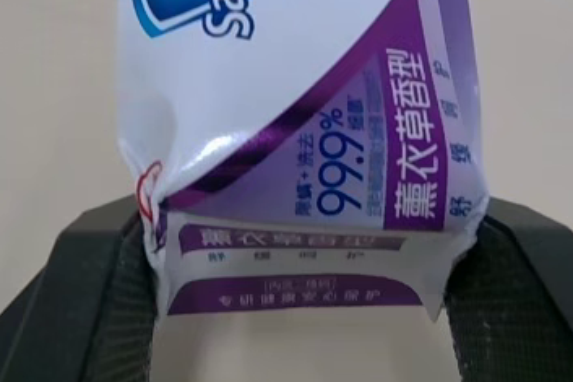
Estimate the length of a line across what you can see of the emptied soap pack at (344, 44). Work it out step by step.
Actual span ≈ 4.9 cm
Endpoints: (119, 43), (473, 45)
Span in the image = sqrt((473 - 119)^2 + (45 - 43)^2) = 354 px
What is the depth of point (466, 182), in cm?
7.7
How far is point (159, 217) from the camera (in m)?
0.08
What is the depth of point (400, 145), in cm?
7.7
